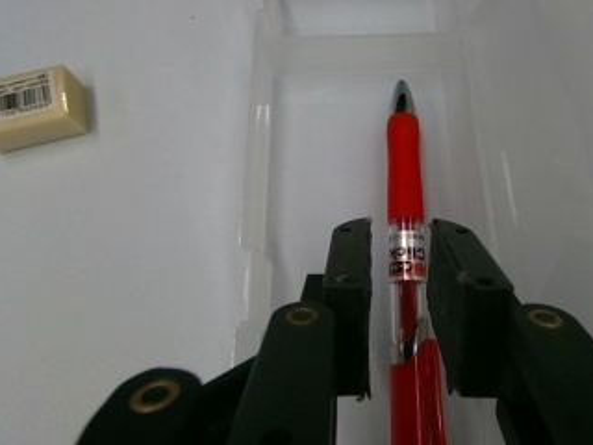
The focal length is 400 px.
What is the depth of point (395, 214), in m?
0.12
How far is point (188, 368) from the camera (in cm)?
12.4
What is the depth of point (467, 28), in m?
0.16
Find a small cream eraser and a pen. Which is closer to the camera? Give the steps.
Small cream eraser: pixel (28, 106), depth ≈ 13.9 cm
Pen: pixel (416, 371), depth ≈ 9.2 cm
Comparison: 9.2 < 13.9
Answer: pen
